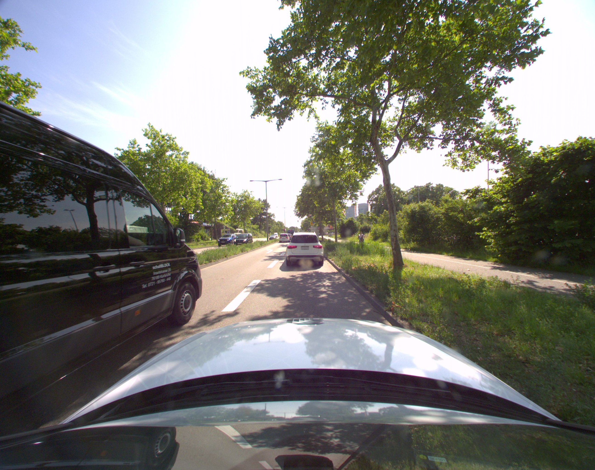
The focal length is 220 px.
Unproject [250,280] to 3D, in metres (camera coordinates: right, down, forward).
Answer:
(-1.71, 1.54, 7.45)

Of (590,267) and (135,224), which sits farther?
(590,267)

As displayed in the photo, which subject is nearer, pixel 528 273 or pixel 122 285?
pixel 122 285

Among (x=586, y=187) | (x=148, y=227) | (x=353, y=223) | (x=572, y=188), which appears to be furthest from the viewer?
(x=353, y=223)

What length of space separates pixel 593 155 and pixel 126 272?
12917mm

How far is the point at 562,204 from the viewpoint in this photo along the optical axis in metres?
8.44

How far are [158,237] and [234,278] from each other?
5219 millimetres

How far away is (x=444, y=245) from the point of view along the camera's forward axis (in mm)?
16382

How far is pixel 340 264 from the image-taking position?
957 cm

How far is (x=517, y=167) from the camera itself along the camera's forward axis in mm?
8215

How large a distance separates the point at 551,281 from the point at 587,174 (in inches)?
183

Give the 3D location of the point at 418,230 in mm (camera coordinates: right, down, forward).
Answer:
(10056, -285, 19151)

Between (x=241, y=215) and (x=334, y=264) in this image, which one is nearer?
(x=334, y=264)

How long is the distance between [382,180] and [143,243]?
7.94m

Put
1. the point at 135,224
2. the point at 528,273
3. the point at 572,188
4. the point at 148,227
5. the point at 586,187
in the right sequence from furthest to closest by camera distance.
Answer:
the point at 586,187
the point at 572,188
the point at 528,273
the point at 148,227
the point at 135,224

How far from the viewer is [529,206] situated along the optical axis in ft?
31.5

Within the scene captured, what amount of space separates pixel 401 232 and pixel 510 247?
14077mm

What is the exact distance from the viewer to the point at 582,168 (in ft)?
24.6

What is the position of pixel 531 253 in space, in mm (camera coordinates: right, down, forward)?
(9676, 816, 9353)

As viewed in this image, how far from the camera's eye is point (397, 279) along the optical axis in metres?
6.42

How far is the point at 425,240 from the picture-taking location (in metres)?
20.1

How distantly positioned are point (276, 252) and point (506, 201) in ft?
49.4

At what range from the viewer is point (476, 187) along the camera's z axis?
11538mm
